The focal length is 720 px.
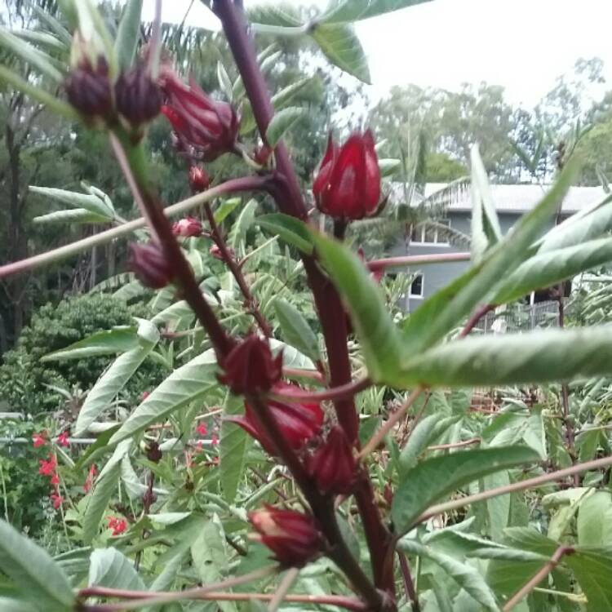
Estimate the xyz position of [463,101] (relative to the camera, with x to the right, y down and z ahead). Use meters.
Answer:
(3.84, -4.99, 17.64)

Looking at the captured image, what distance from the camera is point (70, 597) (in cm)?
25

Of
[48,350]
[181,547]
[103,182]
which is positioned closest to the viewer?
[181,547]

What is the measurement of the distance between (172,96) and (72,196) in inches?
8.8

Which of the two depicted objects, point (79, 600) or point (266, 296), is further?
point (266, 296)

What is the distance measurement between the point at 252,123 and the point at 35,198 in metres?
8.22

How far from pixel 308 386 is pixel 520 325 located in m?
1.60

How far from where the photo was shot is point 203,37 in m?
1.36

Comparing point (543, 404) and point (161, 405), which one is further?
point (543, 404)

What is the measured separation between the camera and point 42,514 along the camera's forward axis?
86.8 inches

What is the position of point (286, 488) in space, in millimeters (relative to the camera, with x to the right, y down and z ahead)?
(-19, 183, 725)

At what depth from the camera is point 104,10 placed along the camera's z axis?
367mm

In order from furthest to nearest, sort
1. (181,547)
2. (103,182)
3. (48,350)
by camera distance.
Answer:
(103,182) > (48,350) > (181,547)

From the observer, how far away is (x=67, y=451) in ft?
7.25

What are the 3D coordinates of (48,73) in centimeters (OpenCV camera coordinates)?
(-9, -8, 24)

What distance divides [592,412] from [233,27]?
906 mm

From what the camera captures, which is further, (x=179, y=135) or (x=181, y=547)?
(x=181, y=547)

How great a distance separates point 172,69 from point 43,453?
255cm

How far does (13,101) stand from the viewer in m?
7.63

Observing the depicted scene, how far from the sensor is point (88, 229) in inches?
279

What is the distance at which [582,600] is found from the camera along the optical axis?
485mm

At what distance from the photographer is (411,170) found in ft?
25.3

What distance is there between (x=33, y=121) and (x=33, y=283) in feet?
5.95
